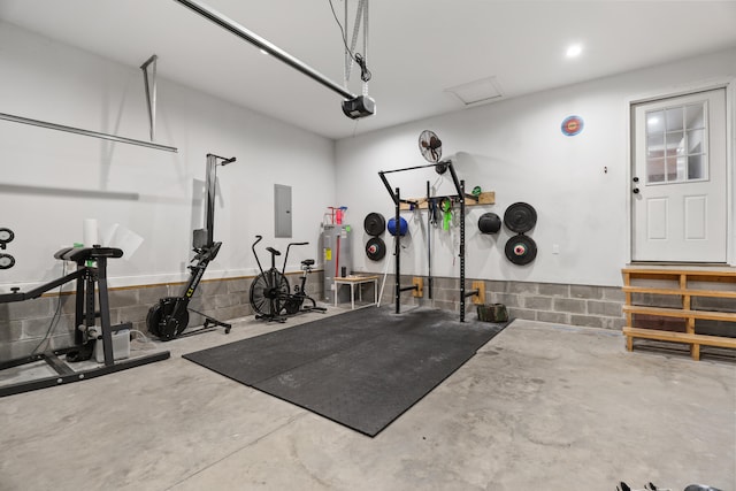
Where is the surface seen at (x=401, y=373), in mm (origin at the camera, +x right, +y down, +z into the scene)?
(312, 1173, 3039)

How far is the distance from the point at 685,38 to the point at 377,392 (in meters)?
5.14

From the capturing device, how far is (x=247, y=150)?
5.63 m

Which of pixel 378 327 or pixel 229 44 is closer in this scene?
pixel 229 44

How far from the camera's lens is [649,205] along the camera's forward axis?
4371 mm

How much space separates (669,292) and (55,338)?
6.65 m

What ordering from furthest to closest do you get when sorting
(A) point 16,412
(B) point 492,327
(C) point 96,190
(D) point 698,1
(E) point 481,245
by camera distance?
(E) point 481,245 → (B) point 492,327 → (C) point 96,190 → (D) point 698,1 → (A) point 16,412

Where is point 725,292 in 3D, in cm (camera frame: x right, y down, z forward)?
(357, 47, 330)

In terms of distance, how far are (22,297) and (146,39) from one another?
9.60 feet

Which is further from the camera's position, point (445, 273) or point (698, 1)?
point (445, 273)

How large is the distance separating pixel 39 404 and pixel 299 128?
550cm

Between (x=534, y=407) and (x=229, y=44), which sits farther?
(x=229, y=44)

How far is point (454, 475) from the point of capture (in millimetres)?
1716

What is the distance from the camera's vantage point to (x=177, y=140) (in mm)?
4707

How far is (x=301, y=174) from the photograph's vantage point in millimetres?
6586

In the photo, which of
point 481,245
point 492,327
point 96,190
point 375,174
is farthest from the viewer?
point 375,174

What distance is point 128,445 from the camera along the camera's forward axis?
6.55 feet

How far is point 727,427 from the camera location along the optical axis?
213cm

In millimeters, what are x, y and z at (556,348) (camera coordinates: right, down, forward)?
(2133, 1174, 3752)

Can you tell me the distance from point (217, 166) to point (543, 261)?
17.1 ft

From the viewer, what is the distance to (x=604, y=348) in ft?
12.3

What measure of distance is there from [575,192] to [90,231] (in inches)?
246

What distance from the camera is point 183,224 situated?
15.6 feet
